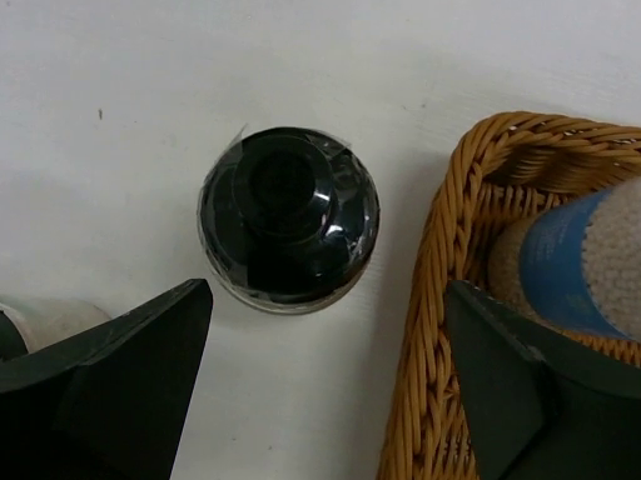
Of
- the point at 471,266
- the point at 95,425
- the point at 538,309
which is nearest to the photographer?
the point at 95,425

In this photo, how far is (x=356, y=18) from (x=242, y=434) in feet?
0.777

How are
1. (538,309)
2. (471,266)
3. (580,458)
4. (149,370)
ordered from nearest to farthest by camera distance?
(580,458) < (149,370) < (538,309) < (471,266)

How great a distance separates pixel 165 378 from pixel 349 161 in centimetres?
8.2

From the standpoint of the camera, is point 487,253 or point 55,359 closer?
point 55,359

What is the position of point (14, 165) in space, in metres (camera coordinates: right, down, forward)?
(-0.160, -0.039, 0.259)

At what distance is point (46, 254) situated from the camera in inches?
9.95

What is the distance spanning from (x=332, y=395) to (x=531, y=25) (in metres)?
0.245

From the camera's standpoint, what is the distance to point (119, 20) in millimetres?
275

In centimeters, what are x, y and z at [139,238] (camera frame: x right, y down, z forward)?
(-9.3, -0.1, 25.6)

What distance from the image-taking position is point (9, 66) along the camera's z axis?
26.8cm

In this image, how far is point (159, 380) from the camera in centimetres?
11.2

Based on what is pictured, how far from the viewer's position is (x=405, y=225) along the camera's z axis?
0.863 feet

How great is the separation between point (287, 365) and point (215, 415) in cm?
4.2

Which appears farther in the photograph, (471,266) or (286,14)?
(286,14)

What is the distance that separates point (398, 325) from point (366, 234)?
11.5 cm

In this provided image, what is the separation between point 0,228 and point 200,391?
5.21 inches

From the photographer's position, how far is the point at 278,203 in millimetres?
132

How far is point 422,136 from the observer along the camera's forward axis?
0.892 ft

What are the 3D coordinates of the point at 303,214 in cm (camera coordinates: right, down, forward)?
(-0.4, -0.7, 13.3)

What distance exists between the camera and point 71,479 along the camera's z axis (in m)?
0.078

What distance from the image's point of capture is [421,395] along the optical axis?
0.190 metres

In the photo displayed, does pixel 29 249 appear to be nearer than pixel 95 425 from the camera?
No
